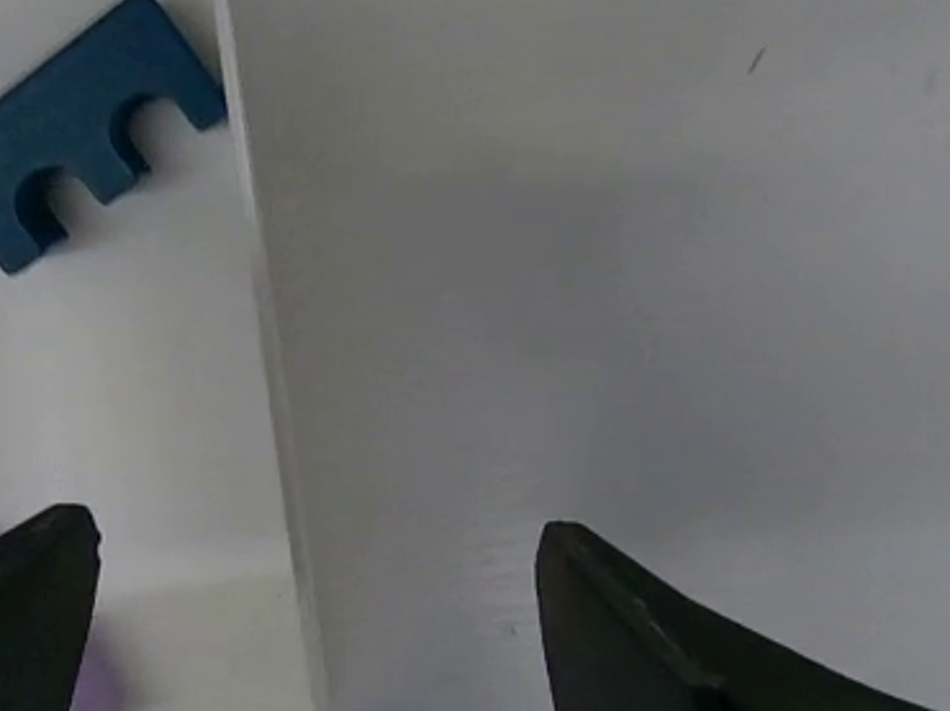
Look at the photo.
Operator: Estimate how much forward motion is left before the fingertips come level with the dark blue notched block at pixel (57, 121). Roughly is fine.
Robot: 11 cm in the pointing direction.
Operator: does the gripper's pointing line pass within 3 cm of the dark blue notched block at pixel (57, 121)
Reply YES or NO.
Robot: NO
